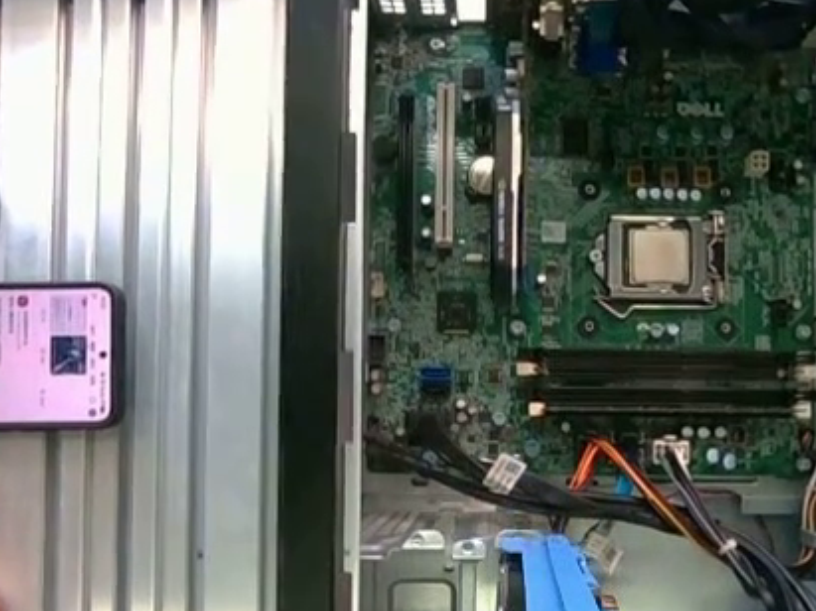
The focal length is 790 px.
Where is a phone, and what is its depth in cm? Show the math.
Location: (0, 356)
Edge pixels: (0, 284), (0, 429)
Apparent span = 429 - 284 = 145 px
True span ~ 7.8 cm
Distance from the camera = focal length * true span / apparent span = 790 * 7.8 / 145 = 42.5 cm
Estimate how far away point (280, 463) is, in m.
0.263
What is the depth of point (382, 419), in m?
0.417
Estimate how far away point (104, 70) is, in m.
0.437
